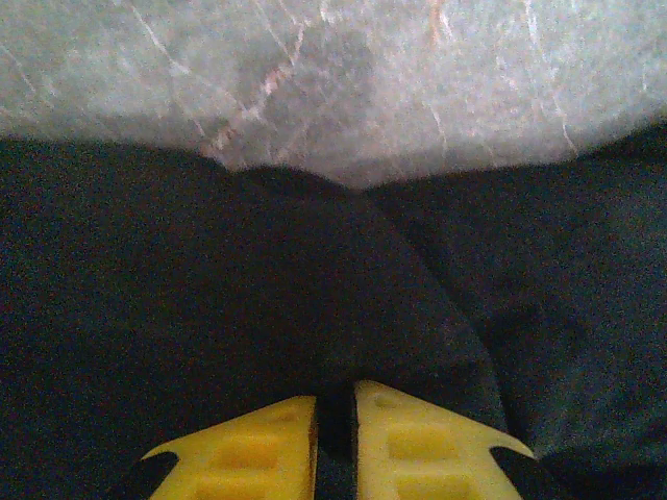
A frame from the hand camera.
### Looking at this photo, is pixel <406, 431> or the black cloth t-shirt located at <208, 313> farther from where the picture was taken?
Probably the black cloth t-shirt located at <208, 313>.

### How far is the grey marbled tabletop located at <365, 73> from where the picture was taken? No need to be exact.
It's 9 cm away.

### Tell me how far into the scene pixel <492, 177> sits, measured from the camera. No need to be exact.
10 cm.

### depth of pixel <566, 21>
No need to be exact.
Approximately 9 cm.

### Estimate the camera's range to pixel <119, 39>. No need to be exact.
It's roughly 8 cm from the lens.

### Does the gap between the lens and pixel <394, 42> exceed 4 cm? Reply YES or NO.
YES

